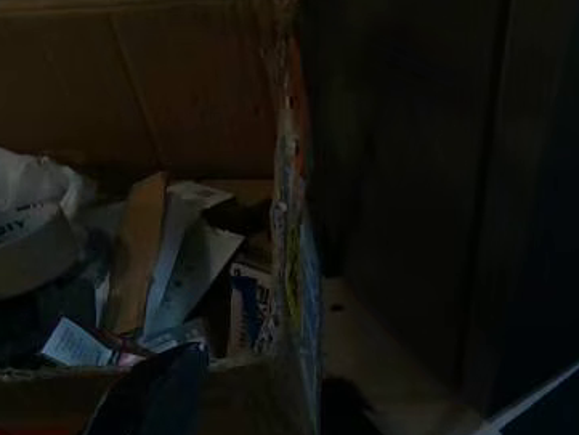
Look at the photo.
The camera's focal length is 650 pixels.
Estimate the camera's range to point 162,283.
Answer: Roughly 49.1 cm.
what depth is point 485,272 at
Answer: Roughly 65.6 cm.
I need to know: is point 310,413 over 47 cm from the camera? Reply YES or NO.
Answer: NO.
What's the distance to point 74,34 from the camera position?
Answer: Roughly 53.5 cm.
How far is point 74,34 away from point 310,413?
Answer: Roughly 35.3 cm.
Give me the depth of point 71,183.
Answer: Roughly 52.4 cm.
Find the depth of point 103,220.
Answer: Roughly 54.3 cm.
